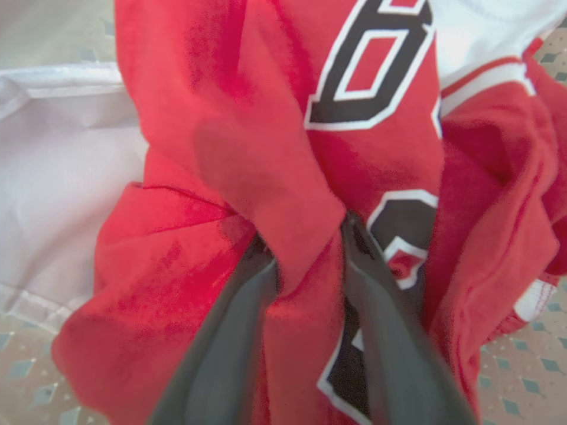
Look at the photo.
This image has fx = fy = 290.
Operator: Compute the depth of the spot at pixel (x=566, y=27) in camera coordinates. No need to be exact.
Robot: 12 cm, roughly.
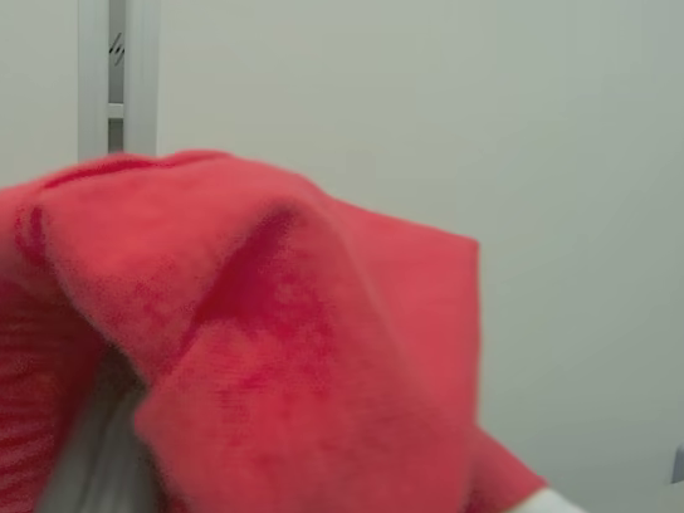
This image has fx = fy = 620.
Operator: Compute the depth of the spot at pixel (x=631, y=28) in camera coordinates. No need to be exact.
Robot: 100 cm, roughly.
